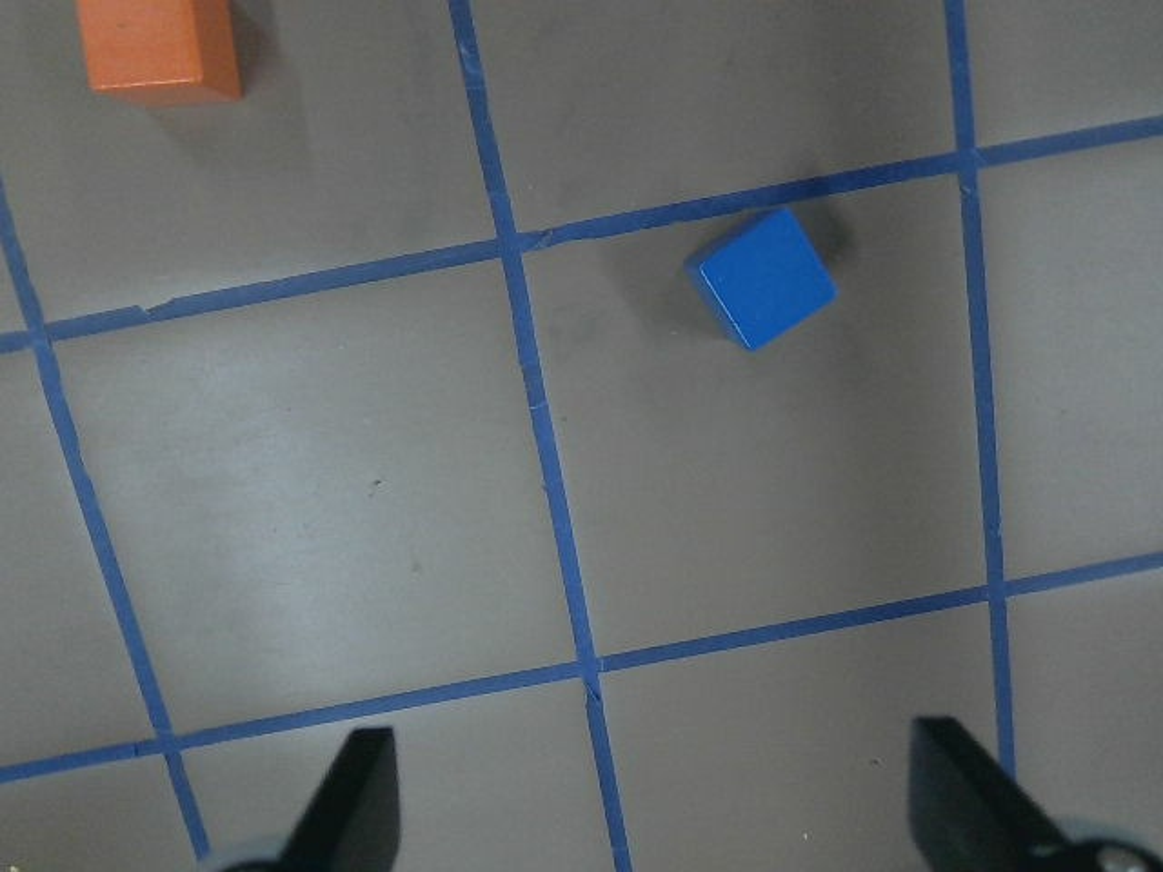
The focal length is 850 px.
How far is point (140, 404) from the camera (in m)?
0.44
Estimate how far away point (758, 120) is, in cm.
42.2
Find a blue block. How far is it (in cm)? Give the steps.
Position in the image: (760, 277)
Edge pixels: (712, 310), (812, 250)
Apparent span = sqrt((812 - 712)^2 + (310 - 250)^2) = 117 px
Actual span ≈ 5.2 cm
Depth = focal length * actual span / apparent span = 850 * 5.2 / 117 = 37.8 cm
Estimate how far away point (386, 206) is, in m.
0.42
